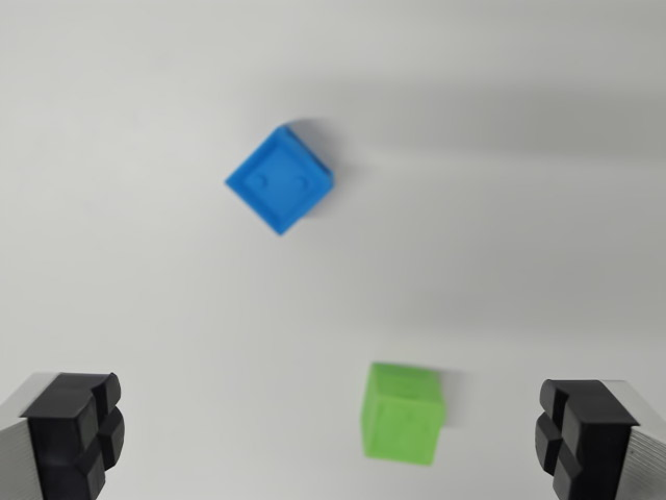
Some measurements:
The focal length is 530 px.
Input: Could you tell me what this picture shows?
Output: A blue cube and a green block sit on a pale, plain surface, with the black fingers of a gripper visible at the lower left and right edges.
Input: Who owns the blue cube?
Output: Can't tell from the photo.
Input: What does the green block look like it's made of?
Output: Probably plastic.
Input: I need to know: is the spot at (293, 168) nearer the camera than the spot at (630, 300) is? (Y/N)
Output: Y.
